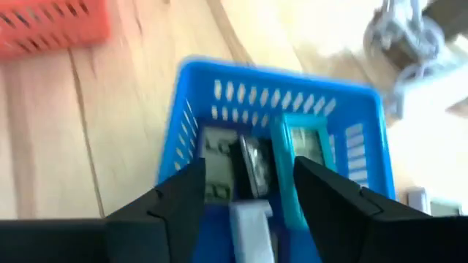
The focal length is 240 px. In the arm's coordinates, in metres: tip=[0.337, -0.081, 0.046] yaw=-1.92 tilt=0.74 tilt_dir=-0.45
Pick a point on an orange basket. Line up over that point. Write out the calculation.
Orange basket: at (44, 25)
Where the gripper would land: (245, 181)
Error right in the image ≈ -0.132 m
Error up in the image ≈ 0.098 m
Image right, in the arm's axes = (cos(yaw), sin(yaw)) = (cos(-1.92), sin(-1.92)) = (-0.342, -0.940)
Image up, in the arm's axes = (-sin(yaw), cos(yaw)) = (0.940, -0.342)
Move = error right · image right + error up · image up = -0.132 · (-0.342, -0.940) + 0.098 · (0.940, -0.342) = (0.137, 0.091) m
New position = tip + move = (0.337, -0.081) + (0.137, 0.091) = (0.474, 0.010) m
Distance to move = √(0.137² + 0.091²) = 0.164 m
Lined up before the move (within 0.02 m)? 0.164 ≥ 0.02, so no
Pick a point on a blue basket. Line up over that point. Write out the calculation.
Blue basket: at (231, 95)
Where the gripper would land: (245, 181)
Error right in the image ≈ -0.009 m
Error up in the image ≈ 0.049 m
Image right, in the arm's axes = (cos(yaw), sin(yaw)) = (cos(-1.92), sin(-1.92)) = (-0.342, -0.940)
Image up, in the arm's axes = (-sin(yaw), cos(yaw)) = (0.940, -0.342)
Move = error right · image right + error up · image up = -0.009 · (-0.342, -0.940) + 0.049 · (0.940, -0.342) = (0.049, -0.008) m
New position = tip + move = (0.337, -0.081) + (0.049, -0.008) = (0.386, -0.089) m
Distance to move = √(0.049² + (-0.008)²) = 0.050 m
Lined up before the move (within 0.02 m)? 0.050 ≥ 0.02, so no
